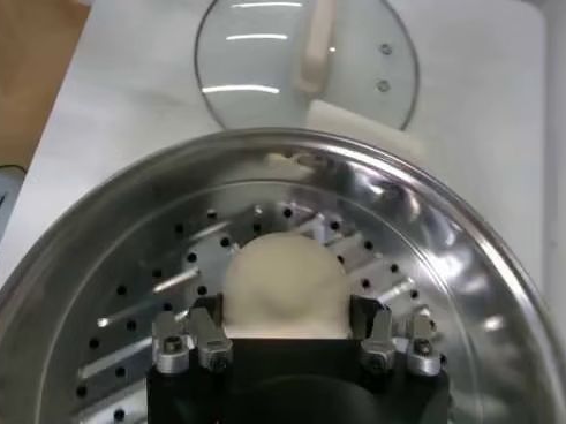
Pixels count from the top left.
Looking through the camera, the baozi at (284, 282) is about 22.5 cm away.
Depth-wise, of the surface at (22, 309) and the surface at (436, 209), the nearer is the surface at (22, 309).
The additional distance from the camera to the surface at (88, 33), beyond the surface at (118, 202), is 23.0 cm.
The segment joining the baozi at (284, 282) and the surface at (118, 202) has a length of 10.8 cm.
From the viewpoint of this photo, the surface at (357, 157) is 22.7 cm away.
Of the surface at (382, 45) and the surface at (522, 385), the one with the larger depth is the surface at (382, 45).
